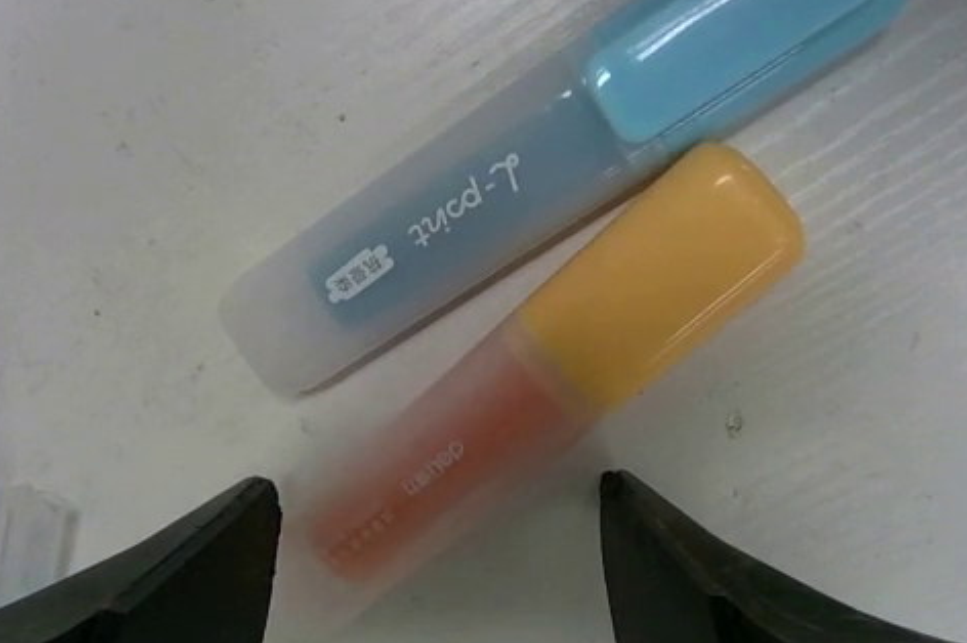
am i left of the blue-capped highlighter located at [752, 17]
Yep.
my fingertips and the yellow cap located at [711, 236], less than 10 centimeters apart?
Yep.
How far is the blue-capped highlighter beyond where the jaws currently end, along the gripper axis? (in cm) Tell me briefly.
Approx. 2.9 centimeters.
